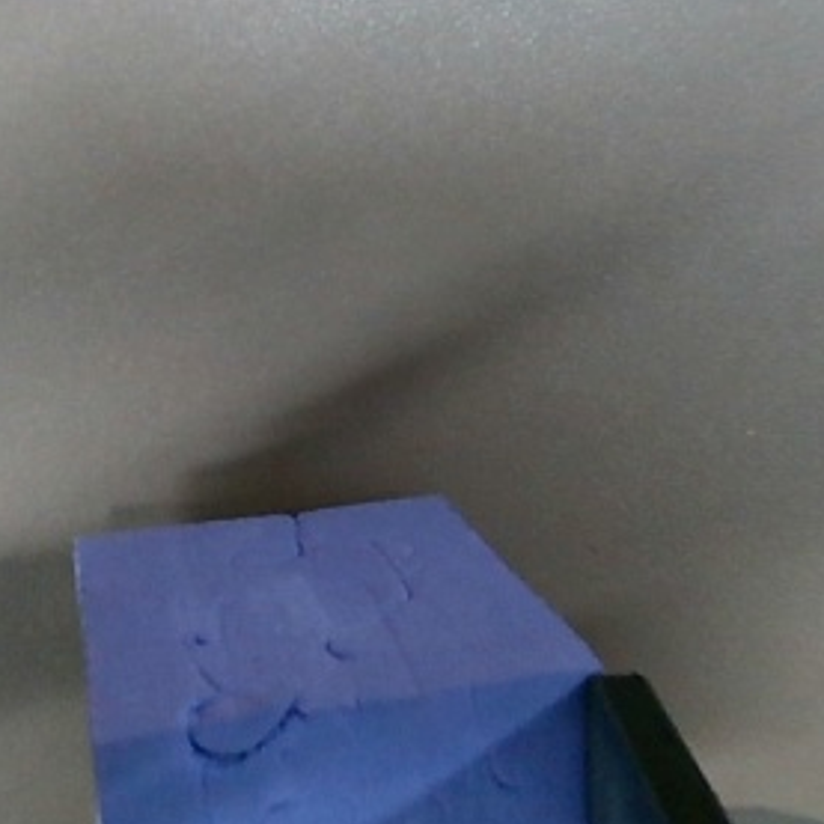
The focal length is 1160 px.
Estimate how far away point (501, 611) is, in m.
0.156
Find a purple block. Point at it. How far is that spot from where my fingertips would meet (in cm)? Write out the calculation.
Where the fingertips would meet: pixel (249, 694), depth ≈ 16.4 cm
Purple block: pixel (334, 700), depth ≈ 13.7 cm
Ahead = object depth − fingertip depth = 13.7 − 16.4 = -2.7 cm
Right of the fingertips ≈ 1.2 cm
Down from the fingertips ≈ -0.9 cm
Total distance = √(ahead² + right² + down²) = √((-2.7)² + 1.2² + (-0.9)²) = 3.1 cm
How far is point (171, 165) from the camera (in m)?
0.189
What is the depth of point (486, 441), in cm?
19.4
